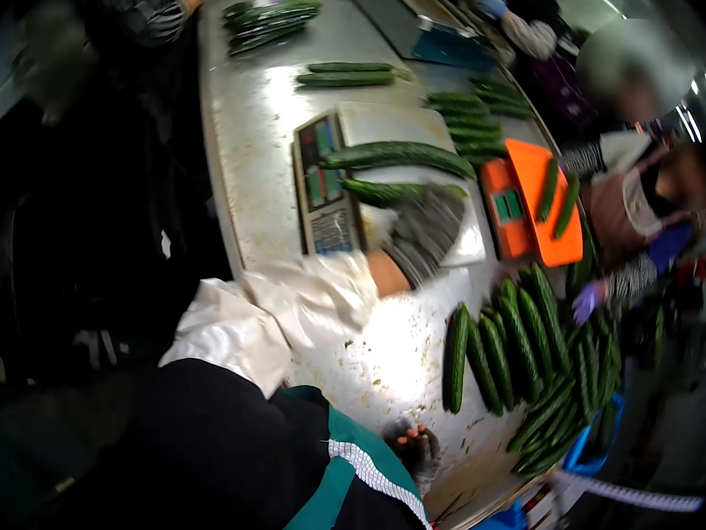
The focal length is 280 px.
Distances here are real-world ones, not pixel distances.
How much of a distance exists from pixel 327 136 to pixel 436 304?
15.24 inches

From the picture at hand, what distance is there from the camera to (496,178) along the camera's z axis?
58.0 cm

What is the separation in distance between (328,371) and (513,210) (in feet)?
1.74

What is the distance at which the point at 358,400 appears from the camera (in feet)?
1.53

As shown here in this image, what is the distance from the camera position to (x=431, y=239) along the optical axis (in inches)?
11.11

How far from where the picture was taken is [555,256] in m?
0.49

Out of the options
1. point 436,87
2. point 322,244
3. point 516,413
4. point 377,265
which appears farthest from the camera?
point 436,87

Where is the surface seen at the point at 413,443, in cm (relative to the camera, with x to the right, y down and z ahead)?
(11.2, 32.1, 42.3)

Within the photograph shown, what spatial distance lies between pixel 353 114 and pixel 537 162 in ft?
1.52

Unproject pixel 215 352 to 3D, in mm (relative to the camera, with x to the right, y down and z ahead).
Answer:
(-115, 73, 206)

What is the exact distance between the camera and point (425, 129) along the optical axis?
475mm

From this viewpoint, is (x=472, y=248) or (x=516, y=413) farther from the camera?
(x=516, y=413)

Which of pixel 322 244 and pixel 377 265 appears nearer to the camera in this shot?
pixel 377 265

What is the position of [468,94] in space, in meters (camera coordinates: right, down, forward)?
(0.353, -0.513, 0.676)

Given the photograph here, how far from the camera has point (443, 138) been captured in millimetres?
485

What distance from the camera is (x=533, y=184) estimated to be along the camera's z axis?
0.52 meters

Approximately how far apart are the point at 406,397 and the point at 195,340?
1.370 feet

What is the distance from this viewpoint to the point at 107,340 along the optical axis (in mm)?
1040

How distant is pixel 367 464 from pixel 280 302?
185 mm

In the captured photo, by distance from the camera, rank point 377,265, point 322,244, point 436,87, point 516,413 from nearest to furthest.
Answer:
point 377,265
point 322,244
point 516,413
point 436,87

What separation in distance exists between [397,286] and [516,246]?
1.388 ft

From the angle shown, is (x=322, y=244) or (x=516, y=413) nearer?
(x=322, y=244)

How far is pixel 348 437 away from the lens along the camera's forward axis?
0.815 ft
